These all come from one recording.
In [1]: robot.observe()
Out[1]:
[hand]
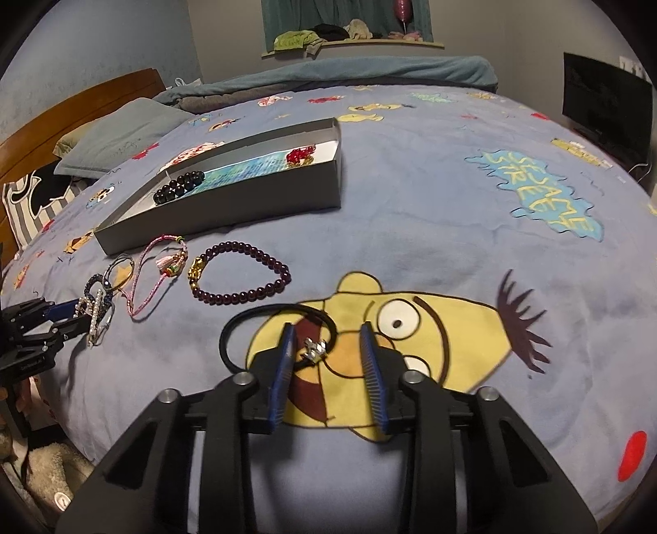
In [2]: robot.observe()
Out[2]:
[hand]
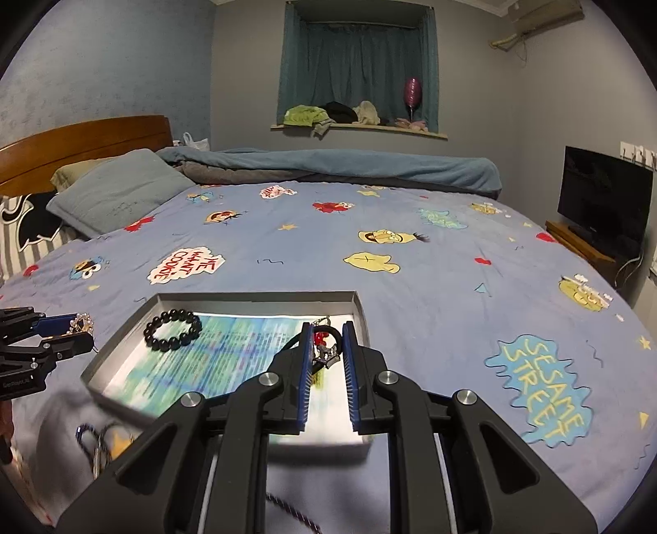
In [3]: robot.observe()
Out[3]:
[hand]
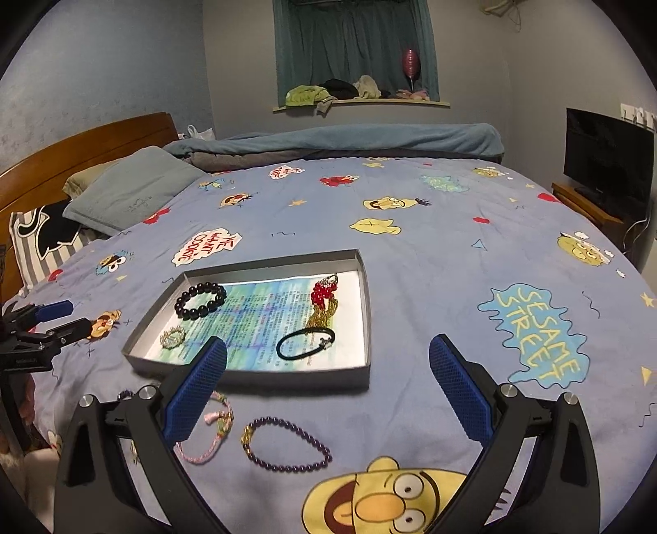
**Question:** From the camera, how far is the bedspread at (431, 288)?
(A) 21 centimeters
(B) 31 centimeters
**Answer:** (B) 31 centimeters

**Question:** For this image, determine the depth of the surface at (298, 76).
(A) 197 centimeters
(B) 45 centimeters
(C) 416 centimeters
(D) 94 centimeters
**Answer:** (A) 197 centimeters

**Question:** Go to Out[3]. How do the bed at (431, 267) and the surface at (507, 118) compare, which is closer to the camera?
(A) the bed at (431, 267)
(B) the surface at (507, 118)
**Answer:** (A) the bed at (431, 267)

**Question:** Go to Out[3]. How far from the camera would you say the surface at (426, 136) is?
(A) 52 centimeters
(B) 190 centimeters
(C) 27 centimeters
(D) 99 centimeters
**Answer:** (D) 99 centimeters

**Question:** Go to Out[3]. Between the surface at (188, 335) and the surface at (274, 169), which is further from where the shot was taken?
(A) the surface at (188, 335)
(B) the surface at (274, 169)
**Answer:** (B) the surface at (274, 169)

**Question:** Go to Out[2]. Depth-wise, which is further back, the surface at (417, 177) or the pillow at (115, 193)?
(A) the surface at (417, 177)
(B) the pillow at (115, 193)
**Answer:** (A) the surface at (417, 177)

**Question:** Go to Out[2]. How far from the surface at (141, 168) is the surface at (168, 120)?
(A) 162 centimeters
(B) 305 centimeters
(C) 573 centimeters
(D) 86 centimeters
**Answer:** (D) 86 centimeters

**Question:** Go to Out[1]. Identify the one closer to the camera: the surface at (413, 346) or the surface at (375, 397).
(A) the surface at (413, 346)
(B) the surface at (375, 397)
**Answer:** (B) the surface at (375, 397)

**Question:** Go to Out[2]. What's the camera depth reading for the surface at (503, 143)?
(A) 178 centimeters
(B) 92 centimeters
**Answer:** (A) 178 centimeters

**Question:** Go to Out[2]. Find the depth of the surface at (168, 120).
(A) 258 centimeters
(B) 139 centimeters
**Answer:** (B) 139 centimeters

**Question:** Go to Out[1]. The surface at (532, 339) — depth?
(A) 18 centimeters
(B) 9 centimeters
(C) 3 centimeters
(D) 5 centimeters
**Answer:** (B) 9 centimeters

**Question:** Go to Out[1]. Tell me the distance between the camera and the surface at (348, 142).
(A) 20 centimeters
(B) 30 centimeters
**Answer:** (B) 30 centimeters

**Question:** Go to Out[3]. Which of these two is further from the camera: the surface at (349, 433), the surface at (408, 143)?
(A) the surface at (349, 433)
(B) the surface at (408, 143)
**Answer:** (B) the surface at (408, 143)

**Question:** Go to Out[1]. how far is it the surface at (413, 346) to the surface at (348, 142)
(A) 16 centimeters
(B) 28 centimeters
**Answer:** (B) 28 centimeters

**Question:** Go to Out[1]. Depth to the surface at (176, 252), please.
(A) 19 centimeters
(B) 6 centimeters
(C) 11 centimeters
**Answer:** (A) 19 centimeters

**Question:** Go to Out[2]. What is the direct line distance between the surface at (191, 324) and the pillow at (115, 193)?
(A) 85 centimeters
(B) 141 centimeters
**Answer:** (A) 85 centimeters

